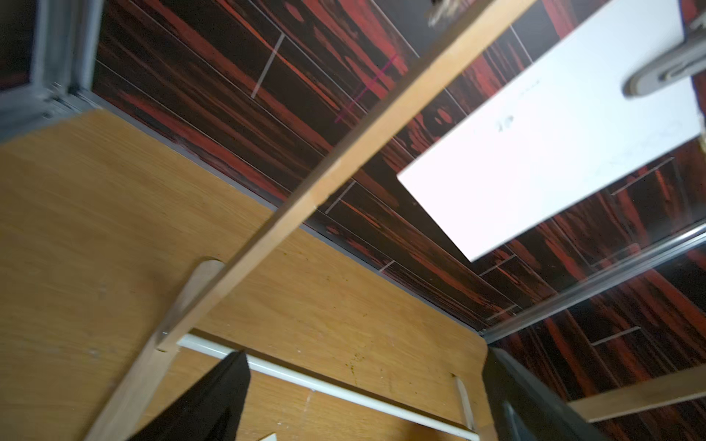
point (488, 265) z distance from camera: 66.6 centimetres
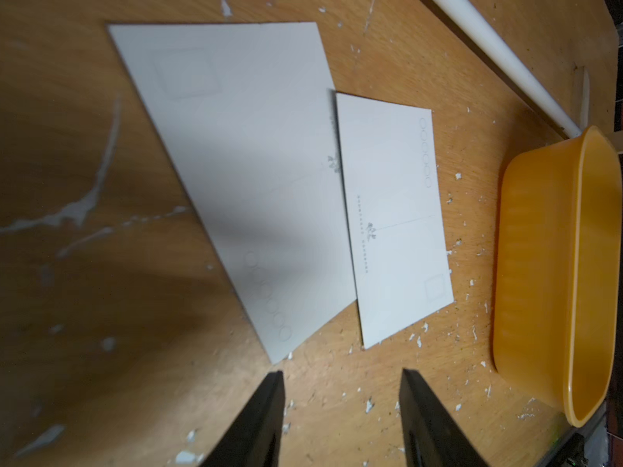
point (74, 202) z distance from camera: 9.9 centimetres
